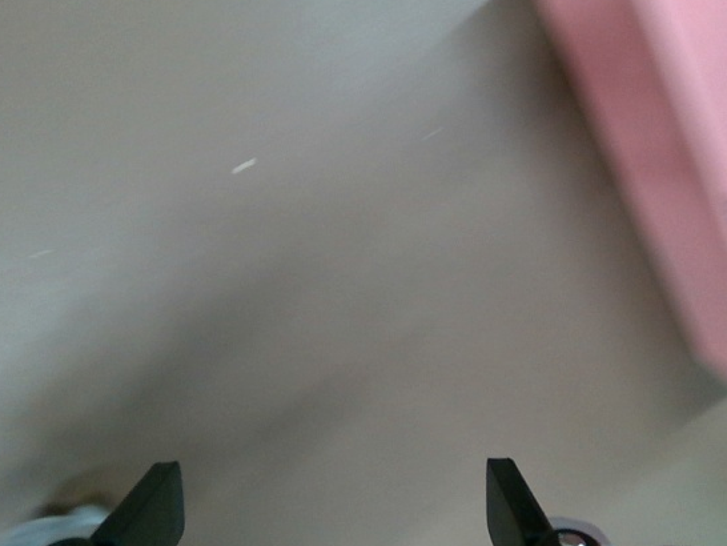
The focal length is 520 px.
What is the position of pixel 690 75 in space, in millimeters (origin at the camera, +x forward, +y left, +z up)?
(314, -201, 122)

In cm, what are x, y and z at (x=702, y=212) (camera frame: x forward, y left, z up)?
(26.1, -17.4, 3.1)

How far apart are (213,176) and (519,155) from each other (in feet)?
0.609

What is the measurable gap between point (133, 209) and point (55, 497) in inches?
8.26

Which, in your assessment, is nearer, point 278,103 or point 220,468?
point 278,103

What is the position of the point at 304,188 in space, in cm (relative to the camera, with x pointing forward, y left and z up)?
(31.1, 3.6, 5.1)

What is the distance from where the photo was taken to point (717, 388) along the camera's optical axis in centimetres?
37.5

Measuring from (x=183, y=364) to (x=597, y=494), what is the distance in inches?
12.81

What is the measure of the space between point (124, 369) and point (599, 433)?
33.8 centimetres

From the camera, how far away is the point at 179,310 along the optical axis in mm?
324

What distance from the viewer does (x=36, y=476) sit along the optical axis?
1.128 feet

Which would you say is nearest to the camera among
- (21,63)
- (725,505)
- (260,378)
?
(21,63)

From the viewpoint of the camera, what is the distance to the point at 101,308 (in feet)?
1.047

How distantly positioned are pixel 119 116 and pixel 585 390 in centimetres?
35.2

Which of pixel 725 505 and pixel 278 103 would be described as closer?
pixel 278 103

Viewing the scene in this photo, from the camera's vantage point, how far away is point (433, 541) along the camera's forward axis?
15.42 inches

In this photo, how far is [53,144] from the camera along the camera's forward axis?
0.955 ft

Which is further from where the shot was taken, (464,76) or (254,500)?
(254,500)

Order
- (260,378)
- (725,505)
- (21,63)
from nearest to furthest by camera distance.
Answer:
(21,63)
(260,378)
(725,505)

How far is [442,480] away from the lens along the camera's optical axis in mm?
377

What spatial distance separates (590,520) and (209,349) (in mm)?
322

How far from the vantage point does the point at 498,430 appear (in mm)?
370

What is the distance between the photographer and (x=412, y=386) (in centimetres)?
35.4
